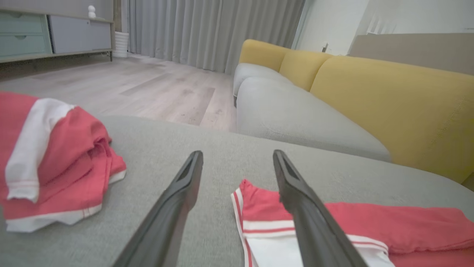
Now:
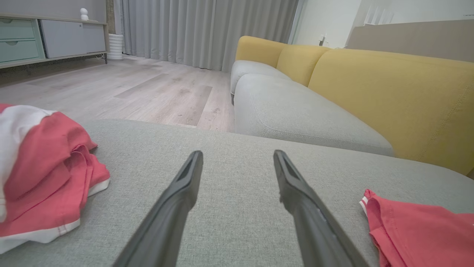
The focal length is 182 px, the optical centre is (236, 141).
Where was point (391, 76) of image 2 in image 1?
[391, 85]
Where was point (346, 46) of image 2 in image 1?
[349, 54]
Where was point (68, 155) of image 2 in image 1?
[92, 145]
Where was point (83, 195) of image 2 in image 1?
[104, 183]
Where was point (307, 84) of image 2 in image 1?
[309, 89]
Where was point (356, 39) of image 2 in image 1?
[359, 47]
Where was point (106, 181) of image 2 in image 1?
[123, 172]
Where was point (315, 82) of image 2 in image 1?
[317, 88]
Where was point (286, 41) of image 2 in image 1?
[289, 46]
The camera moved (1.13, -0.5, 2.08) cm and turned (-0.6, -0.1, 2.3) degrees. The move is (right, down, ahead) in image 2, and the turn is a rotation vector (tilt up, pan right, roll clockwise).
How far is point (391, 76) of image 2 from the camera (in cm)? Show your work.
In image 1: (391, 85)
Lens distortion: too large to triangulate
Depth ≈ 78.1 cm
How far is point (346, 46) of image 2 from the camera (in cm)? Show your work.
In image 1: (349, 54)
Lens distortion: small
With the camera's turn undone = (349, 54) rotated by (0.6, 0.1, -2.3) degrees = (346, 47)
Parallax in y = 47 − 46 = 1 px, too small to triangulate
Depth ≈ 162.1 cm
